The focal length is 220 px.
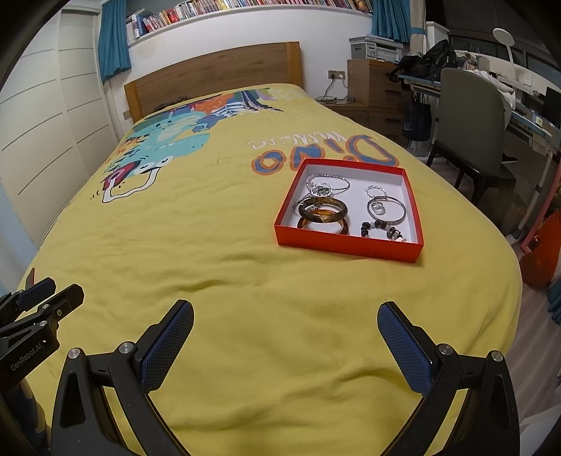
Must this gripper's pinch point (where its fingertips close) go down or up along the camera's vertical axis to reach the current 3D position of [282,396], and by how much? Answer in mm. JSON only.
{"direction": "down", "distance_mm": 99}

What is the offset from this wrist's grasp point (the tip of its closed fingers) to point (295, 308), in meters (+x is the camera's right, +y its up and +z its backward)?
(0.009, -0.037, -0.095)

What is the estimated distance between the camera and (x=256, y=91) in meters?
1.209

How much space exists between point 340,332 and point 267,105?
4.129 ft

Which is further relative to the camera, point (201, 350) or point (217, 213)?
point (217, 213)

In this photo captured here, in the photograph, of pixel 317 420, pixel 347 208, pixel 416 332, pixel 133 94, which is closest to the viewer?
pixel 416 332

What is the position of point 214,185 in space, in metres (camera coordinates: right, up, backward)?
(-0.151, 0.115, -0.432)

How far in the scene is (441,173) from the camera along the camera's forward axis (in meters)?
1.387

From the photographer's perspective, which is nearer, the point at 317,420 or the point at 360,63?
the point at 317,420

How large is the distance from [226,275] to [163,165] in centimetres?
49.9

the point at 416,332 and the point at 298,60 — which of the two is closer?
the point at 416,332

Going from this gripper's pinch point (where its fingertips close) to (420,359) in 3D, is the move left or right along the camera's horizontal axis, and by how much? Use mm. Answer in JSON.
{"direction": "right", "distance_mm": 48}

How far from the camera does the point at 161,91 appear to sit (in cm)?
128.0

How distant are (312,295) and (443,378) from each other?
19.2cm

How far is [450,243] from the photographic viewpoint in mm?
267

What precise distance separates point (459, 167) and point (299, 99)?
0.997 meters

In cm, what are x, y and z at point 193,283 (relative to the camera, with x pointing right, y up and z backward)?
(-12.3, -5.8, -26.5)

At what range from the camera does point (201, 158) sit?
55.1 cm

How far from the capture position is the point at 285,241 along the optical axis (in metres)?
0.298

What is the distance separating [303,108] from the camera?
99.7cm

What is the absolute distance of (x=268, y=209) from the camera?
36.0 centimetres

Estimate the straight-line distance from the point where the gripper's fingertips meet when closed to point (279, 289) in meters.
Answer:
0.122

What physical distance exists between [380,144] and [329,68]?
1561 mm

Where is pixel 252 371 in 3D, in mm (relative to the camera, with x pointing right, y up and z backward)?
(-32, -126, -177)

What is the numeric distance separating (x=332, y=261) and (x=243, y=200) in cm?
20.0

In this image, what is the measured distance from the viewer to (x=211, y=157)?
0.549 metres

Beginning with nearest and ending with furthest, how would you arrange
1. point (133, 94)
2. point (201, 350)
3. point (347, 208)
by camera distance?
1. point (201, 350)
2. point (347, 208)
3. point (133, 94)
